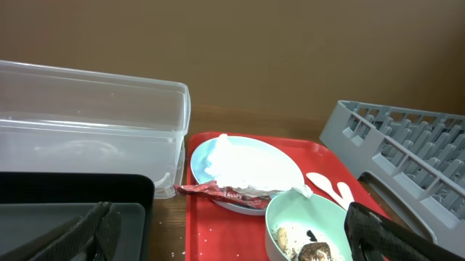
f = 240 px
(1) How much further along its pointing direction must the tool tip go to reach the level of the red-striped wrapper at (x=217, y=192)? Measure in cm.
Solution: 15.6 cm
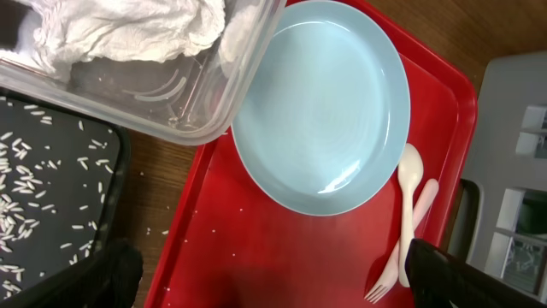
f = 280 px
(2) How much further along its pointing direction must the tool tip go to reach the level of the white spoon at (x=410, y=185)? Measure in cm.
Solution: 18.6 cm
